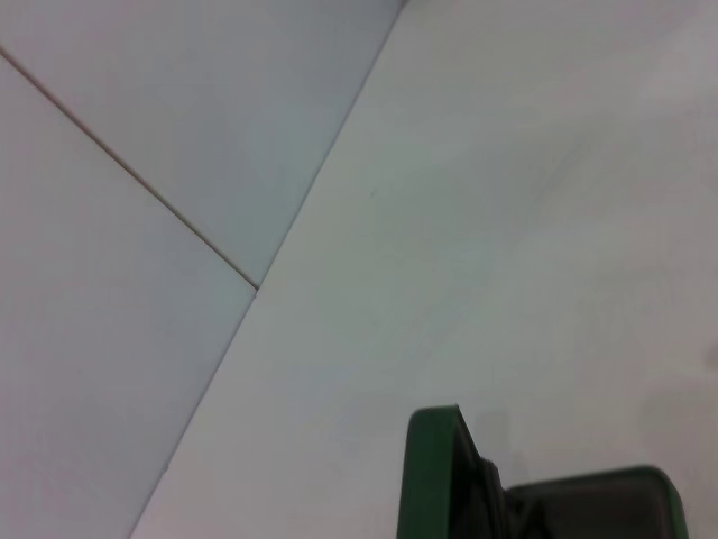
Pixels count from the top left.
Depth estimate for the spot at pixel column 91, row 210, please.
Around 40.1 centimeters.

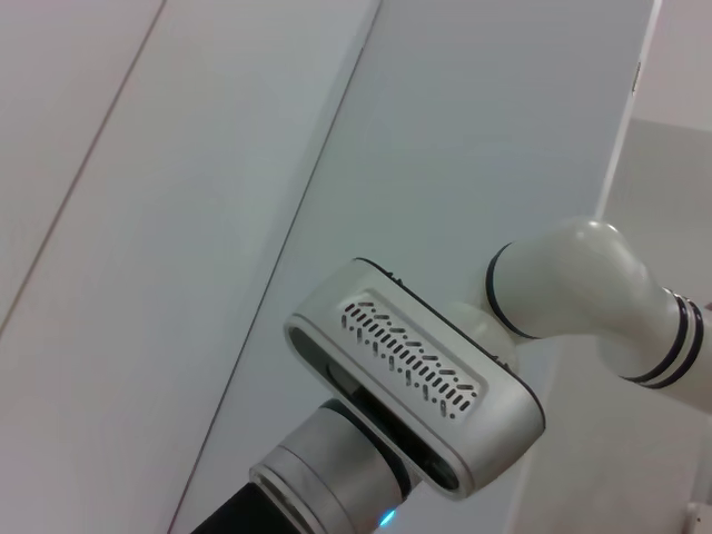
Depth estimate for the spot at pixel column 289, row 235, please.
Around 92.9 centimeters.

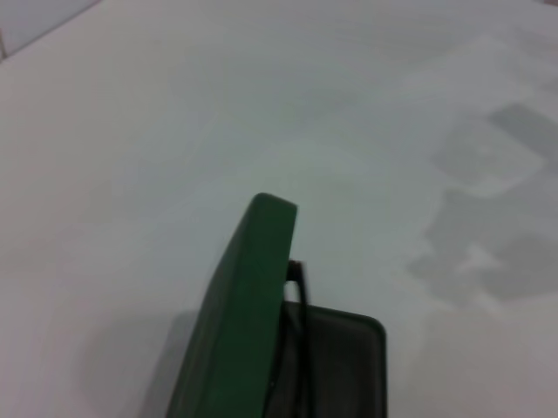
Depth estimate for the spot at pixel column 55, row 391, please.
Around 20.1 centimeters.

